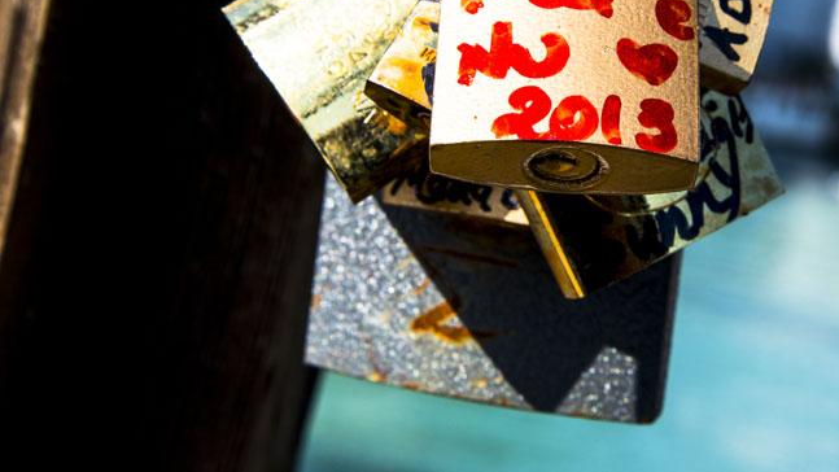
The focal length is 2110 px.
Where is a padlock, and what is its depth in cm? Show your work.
Position in the image: (481, 314)
Opposite edges: (315, 265), (665, 366)
Size in the image = √((665 − 315)² + (366 − 265)²) = 364 px
Real size ≈ 6.3 cm
Distance from the camera = focal length × real size ÷ size in the image = 2110 × 6.3 ÷ 364 = 36.5 cm
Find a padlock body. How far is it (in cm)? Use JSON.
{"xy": [340, 39], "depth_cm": 32.1}
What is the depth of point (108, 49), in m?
0.40
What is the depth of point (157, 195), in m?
0.41
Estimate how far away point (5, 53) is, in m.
0.38
